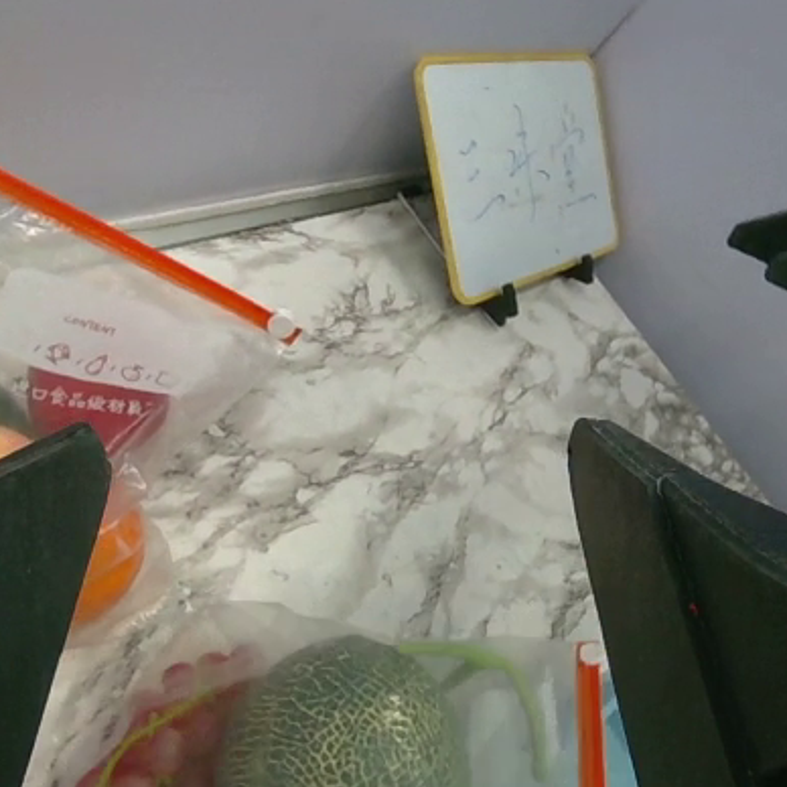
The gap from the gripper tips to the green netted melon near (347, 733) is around 228 mm.
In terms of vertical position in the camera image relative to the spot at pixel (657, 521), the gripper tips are further up.
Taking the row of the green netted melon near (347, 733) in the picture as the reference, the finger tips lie above it.
